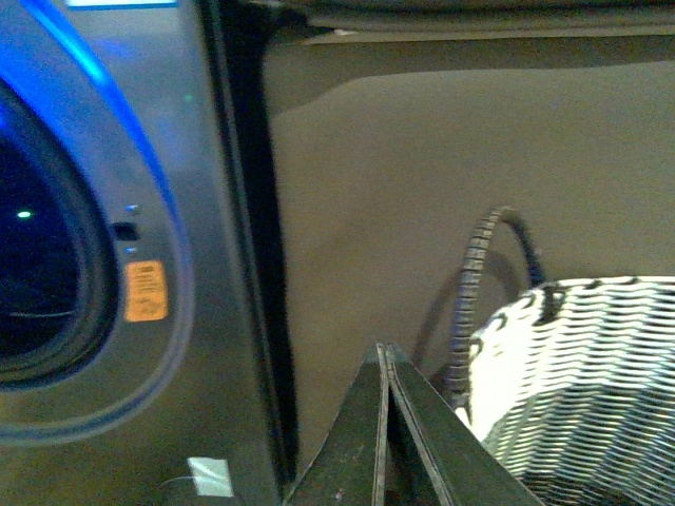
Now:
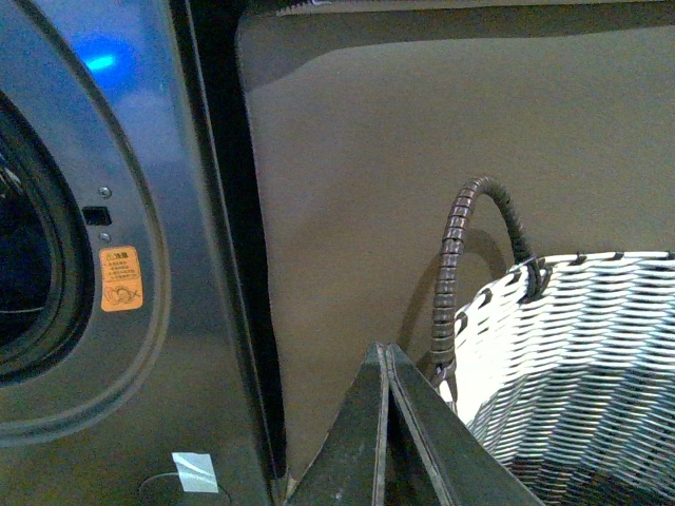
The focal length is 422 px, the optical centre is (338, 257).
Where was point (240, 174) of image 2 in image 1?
[263, 192]
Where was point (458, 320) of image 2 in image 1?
[475, 345]
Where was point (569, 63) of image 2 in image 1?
[588, 93]
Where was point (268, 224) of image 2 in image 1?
[288, 240]
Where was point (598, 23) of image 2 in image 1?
[618, 56]
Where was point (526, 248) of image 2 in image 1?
[542, 272]
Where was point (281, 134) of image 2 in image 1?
[304, 156]
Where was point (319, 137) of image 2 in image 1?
[340, 160]
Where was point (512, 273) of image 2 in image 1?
[527, 297]
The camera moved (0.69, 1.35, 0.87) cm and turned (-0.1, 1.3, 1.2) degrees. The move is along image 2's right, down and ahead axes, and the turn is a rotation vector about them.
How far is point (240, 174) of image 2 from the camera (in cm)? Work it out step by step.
Same point in image 1: (263, 192)
Lens distortion: small
Without the rotation = (263, 192) rotated by (0.1, -1.3, -1.2) degrees = (252, 193)
Disparity in y = 193 - 174 = 19 px
Pixels from centre = 193 - 257 = -64 px
Depth = (focal length * move down - pixels from centre * move ahead) / disparity = (422 * 1.35 - (-64) * 0.87) / 19 = (569.7 - (-55.68)) / 19 = 625.38 / 19 = 32.9 cm
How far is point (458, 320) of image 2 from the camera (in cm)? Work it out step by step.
Same point in image 1: (475, 345)
Lens distortion: small
Without the rotation = (475, 345) rotated by (0.1, -1.3, -1.2) degrees = (466, 341)
Disparity in y = 341 - 320 = 21 px
Pixels from centre = 341 - 257 = 84 px
Depth = (focal length * move down - pixels from centre * move ahead) / disparity = (422 * 1.35 - 84 * 0.87) / 21 = (569.7 - 73.08) / 21 = 496.62 / 21 = 23.6 cm
